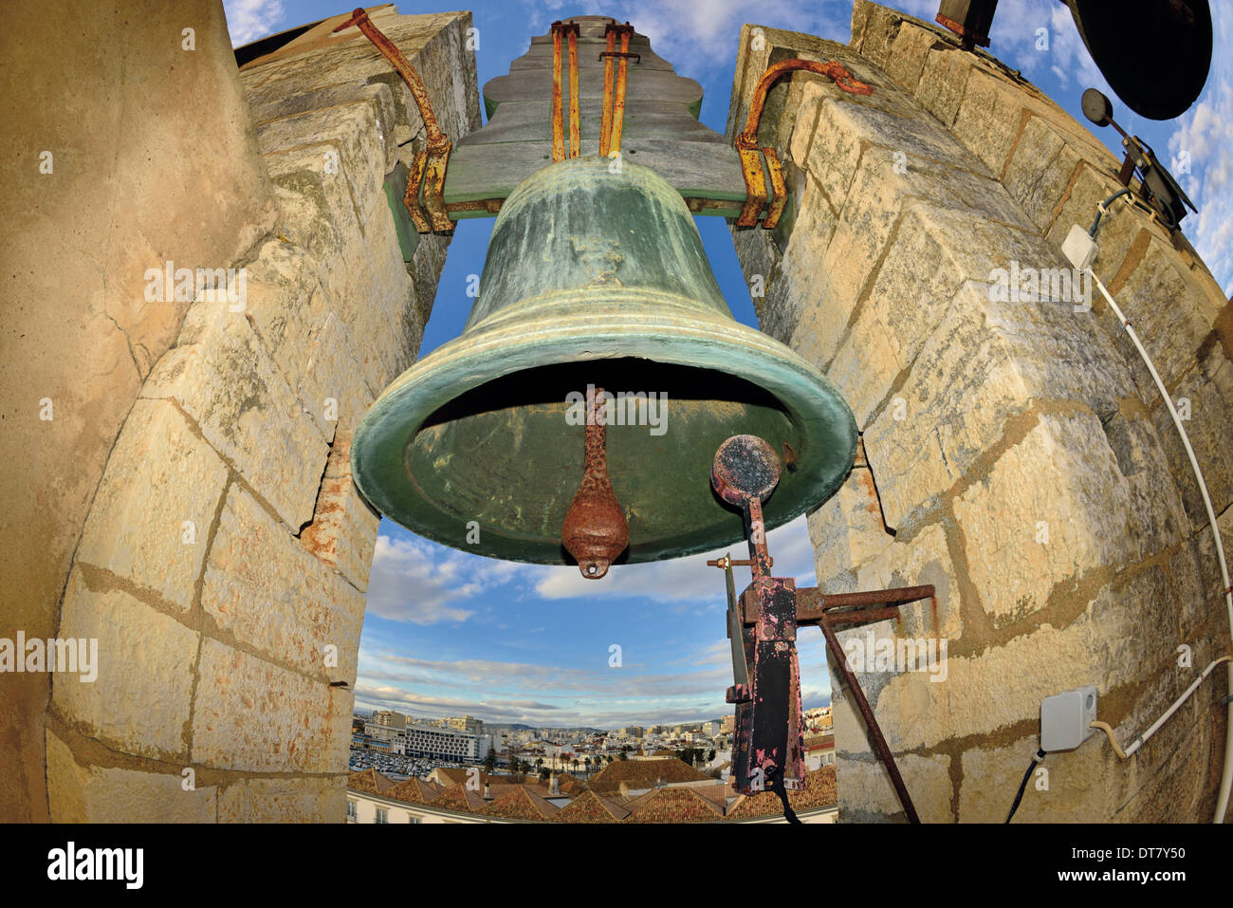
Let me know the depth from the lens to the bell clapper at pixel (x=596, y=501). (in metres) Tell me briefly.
About 1.62 m.
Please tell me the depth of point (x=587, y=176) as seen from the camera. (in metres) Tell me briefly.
Roughly 1.87 m.
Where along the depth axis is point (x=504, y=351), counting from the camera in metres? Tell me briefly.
1.31 m, roughly.
